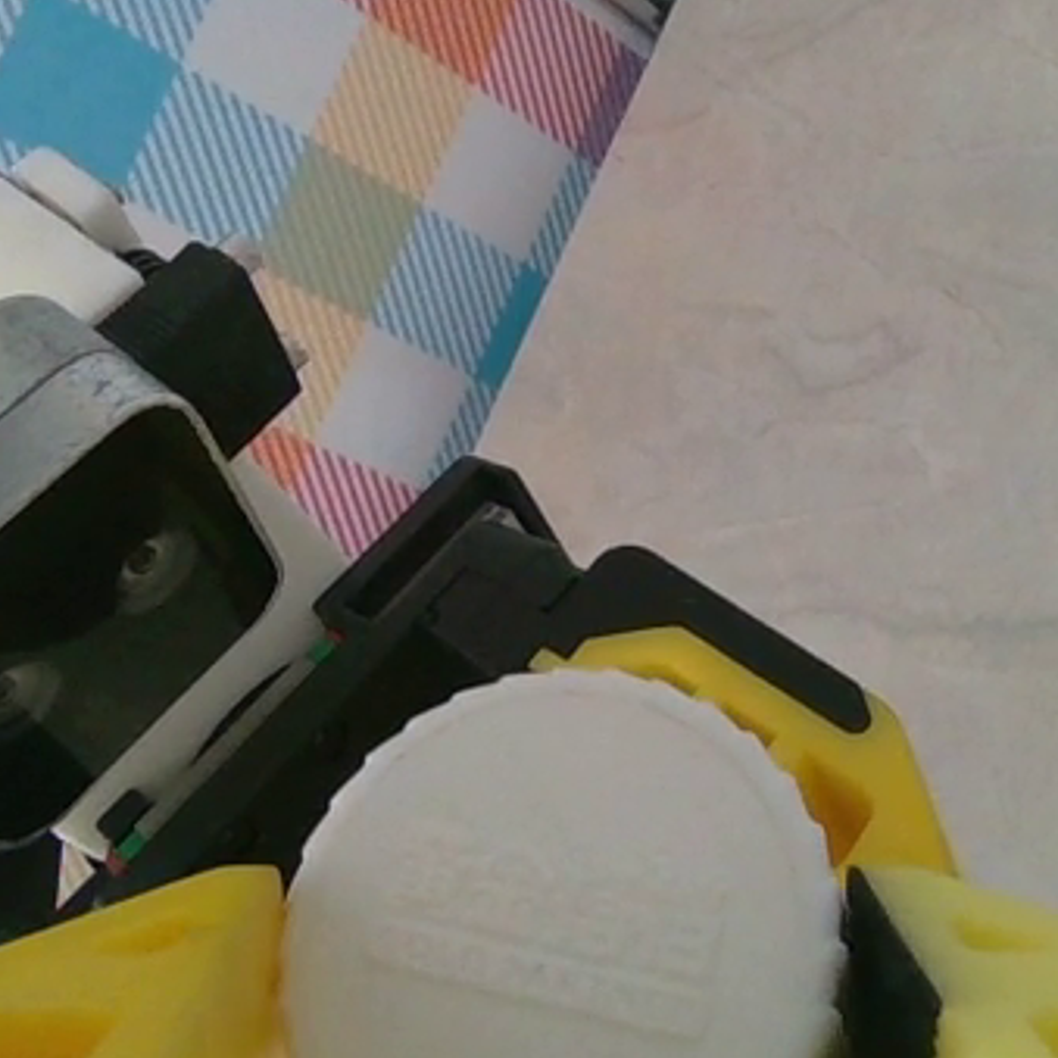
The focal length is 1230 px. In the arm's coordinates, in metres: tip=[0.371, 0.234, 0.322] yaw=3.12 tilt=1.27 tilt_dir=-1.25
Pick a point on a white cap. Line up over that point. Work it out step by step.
White cap: pixel (560, 965)
Spot straight below the gripper: (570, 931)
Gap right in the picture ≈ 0.006 m
Gap up in the picture ≈ -0.006 m
Picture right, in the arm's axes = (cos(yaw), sin(yaw)) = (cos(3.12), sin(3.12)) = (-1.000, 0.022)
Picture up, in the arm's axes = (-sin(yaw), cos(yaw)) = (-0.022, -1.000)
Move = gap right × picture right + gap up × picture up = 0.006 × (-1.000, 0.022) + (-0.006) × (-0.022, -1.000) = (-0.006, 0.006) m
Goal = tip + move = (0.371, 0.234) + (-0.006, 0.006) = (0.365, 0.240) m
Distance to move = √((-0.006)² + 0.006²) = 0.008 m
Lined up already (within 0.02 m)? 0.008 < 0.02, so yes
